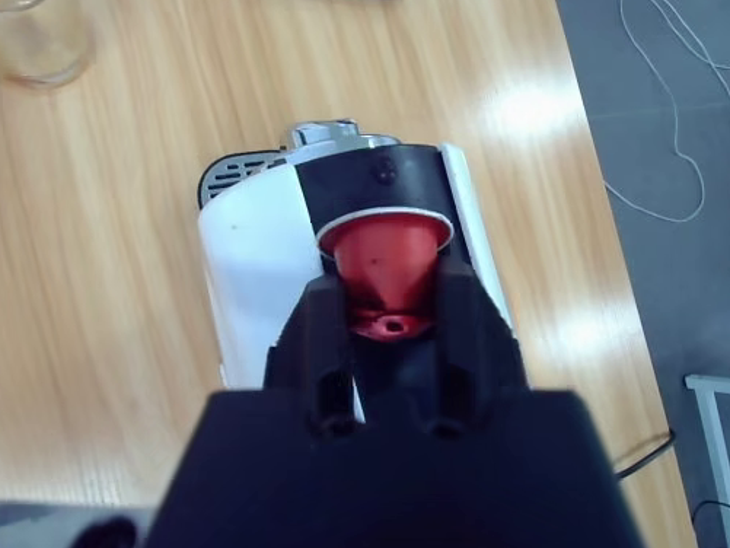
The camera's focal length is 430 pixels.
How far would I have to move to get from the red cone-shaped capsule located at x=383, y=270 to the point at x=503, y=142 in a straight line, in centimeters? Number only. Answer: 37.3
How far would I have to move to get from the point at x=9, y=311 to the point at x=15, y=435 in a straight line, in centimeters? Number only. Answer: 7.5
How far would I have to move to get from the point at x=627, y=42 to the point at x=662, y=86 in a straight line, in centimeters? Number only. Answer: 23.6
